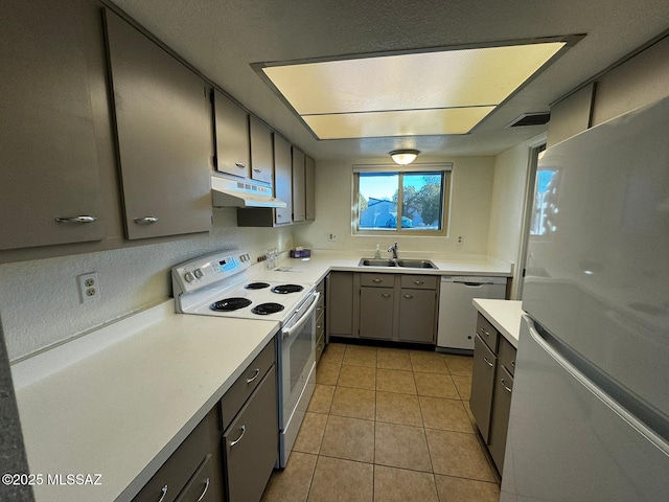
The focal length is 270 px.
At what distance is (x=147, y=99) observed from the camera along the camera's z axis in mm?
1007

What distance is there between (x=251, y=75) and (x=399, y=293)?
91.3 inches

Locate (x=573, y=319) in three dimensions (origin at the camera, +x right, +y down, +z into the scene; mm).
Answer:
(652, 187, 747)

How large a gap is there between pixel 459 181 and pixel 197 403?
10.9 ft

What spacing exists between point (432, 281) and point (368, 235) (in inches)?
41.1

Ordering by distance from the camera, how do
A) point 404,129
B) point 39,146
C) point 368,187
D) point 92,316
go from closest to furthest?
point 39,146, point 92,316, point 404,129, point 368,187

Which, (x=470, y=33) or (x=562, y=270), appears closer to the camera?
(x=562, y=270)

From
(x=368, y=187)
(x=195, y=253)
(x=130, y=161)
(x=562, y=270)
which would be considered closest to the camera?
(x=562, y=270)

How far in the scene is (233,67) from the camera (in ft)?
4.19

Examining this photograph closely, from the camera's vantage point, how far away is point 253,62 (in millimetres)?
1234

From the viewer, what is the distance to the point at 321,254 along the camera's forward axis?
3609 mm

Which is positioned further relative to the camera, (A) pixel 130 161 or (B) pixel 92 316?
(B) pixel 92 316

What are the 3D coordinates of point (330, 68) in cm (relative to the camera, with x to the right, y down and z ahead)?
(-2, -91, 137)

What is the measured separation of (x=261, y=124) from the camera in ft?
6.43

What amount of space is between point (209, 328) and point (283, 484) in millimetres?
975

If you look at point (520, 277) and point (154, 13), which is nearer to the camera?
point (154, 13)

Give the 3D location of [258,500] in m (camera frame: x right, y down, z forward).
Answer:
(-0.36, 1.18, 1.29)

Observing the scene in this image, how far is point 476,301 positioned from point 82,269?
82.6 inches

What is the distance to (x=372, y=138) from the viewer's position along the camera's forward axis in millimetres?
2443

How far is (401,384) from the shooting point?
238 centimetres

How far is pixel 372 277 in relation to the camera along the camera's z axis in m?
2.93

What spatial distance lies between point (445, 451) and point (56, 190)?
224 centimetres

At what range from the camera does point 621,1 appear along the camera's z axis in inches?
34.2
